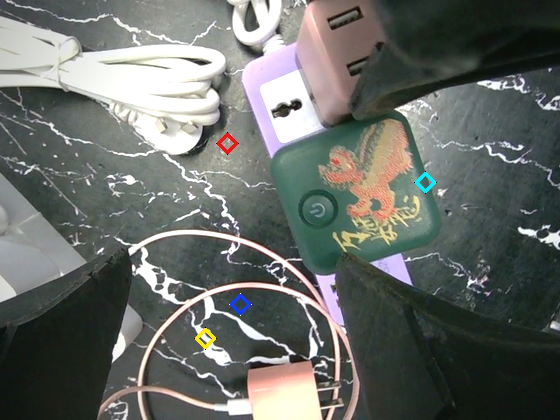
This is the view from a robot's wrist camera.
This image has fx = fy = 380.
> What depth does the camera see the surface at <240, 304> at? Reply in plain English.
The camera is 249 millimetres from the surface at <240, 304>.
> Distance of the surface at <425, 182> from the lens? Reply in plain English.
152 millimetres from the camera.
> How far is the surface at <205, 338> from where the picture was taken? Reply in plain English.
251 millimetres or so.
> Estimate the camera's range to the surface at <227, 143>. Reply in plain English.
Maybe 238 millimetres.
